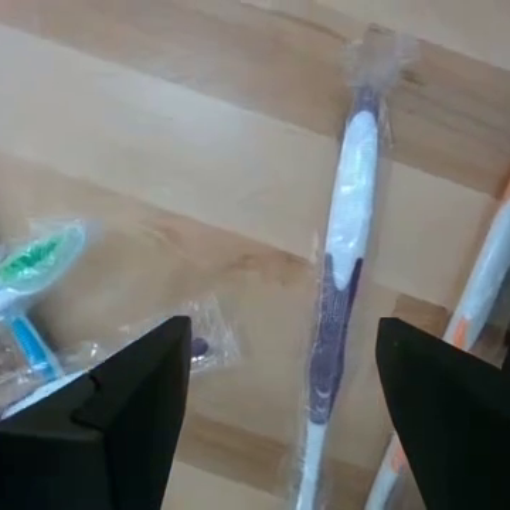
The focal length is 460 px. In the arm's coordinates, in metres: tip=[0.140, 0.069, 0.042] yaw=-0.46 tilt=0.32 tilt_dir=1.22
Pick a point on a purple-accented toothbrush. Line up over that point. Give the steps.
Purple-accented toothbrush: at (356, 174)
Spot straight below the gripper: (275, 301)
Gap right in the picture ≈ 0.027 m
Gap up in the picture ≈ 0.045 m
Picture right, in the arm's axes = (cos(yaw), sin(yaw)) = (cos(-0.46), sin(-0.46)) = (0.896, -0.444)
Picture up, in the arm's axes = (-sin(yaw), cos(yaw)) = (0.444, 0.896)
Move = gap right · picture right + gap up · picture up = 0.027 · (0.896, -0.444) + 0.045 · (0.444, 0.896) = (0.044, 0.028) m
Goal = tip + move = (0.140, 0.069) + (0.044, 0.028) = (0.184, 0.097) m
Distance to move = √(0.044² + 0.028²) = 0.052 m
Lined up before moving (within 0.02 m)? 0.052 ≥ 0.02, so no
